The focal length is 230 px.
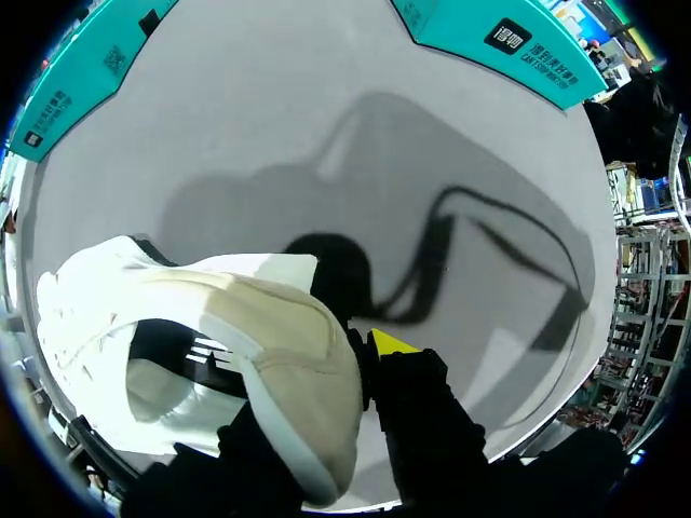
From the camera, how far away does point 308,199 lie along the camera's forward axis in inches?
6.42

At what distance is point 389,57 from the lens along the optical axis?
0.177 meters

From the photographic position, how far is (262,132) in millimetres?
158

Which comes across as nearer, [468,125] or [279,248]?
[279,248]

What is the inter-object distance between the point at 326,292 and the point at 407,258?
67 millimetres

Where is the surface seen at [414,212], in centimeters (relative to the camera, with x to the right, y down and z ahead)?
(5.3, -2.9, 17.5)

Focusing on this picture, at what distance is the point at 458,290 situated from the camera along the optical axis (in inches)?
7.10

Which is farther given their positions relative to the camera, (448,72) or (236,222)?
(448,72)

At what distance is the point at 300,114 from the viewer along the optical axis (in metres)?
0.163

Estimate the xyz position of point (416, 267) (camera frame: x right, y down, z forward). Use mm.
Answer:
(54, 14, 174)

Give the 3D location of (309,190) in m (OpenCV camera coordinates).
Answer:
(-0.028, -0.043, 0.163)

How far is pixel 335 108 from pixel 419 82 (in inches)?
3.92

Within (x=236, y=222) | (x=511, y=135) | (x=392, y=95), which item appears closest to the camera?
(x=236, y=222)

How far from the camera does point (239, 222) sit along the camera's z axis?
6.10 inches

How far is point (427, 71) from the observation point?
18.3cm

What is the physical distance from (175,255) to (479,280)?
264 millimetres

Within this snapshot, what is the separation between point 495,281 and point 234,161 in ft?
0.834

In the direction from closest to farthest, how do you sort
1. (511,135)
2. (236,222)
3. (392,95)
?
(236,222) < (392,95) < (511,135)

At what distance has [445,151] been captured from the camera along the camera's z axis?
0.181 metres

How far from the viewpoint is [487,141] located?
0.191 meters

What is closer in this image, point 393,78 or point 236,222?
point 236,222

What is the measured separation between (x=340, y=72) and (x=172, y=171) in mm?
176

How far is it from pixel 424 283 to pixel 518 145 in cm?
21.4
